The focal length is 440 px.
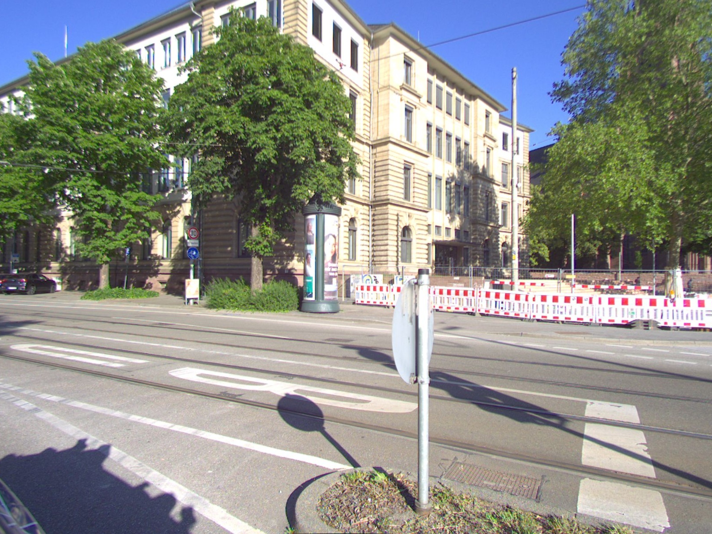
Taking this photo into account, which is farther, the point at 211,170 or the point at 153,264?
the point at 153,264

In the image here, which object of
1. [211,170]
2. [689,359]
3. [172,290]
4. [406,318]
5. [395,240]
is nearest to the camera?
[689,359]

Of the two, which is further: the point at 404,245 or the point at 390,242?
the point at 404,245

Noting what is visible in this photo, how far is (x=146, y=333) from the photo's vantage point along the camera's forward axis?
11492mm

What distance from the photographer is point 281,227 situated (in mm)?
20441

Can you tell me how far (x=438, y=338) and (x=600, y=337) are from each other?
14.0ft

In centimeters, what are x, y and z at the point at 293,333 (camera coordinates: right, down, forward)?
(-169, 173, 1195)

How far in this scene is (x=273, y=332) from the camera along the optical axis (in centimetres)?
1205

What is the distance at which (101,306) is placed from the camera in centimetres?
2274

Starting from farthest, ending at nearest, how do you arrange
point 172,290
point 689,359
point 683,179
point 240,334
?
point 172,290 > point 683,179 > point 240,334 > point 689,359

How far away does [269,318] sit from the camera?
17.2 meters

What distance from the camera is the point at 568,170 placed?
2730 cm

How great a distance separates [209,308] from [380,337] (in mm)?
11068

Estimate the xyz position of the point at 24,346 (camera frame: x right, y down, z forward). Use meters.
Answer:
(-6.85, 1.60, 9.00)

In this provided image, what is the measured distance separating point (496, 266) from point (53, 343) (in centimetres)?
4344

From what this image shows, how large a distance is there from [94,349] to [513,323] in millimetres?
13400

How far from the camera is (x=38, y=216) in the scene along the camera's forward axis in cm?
3390

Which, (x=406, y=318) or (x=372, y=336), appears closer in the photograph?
(x=372, y=336)

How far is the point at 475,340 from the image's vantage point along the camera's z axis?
11143 millimetres

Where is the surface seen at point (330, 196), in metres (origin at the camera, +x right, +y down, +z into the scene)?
(-1.03, -2.77, 17.93)

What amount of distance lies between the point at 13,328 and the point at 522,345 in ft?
44.4

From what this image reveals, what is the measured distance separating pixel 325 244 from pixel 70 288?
29720 millimetres

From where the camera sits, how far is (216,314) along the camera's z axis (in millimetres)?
18415
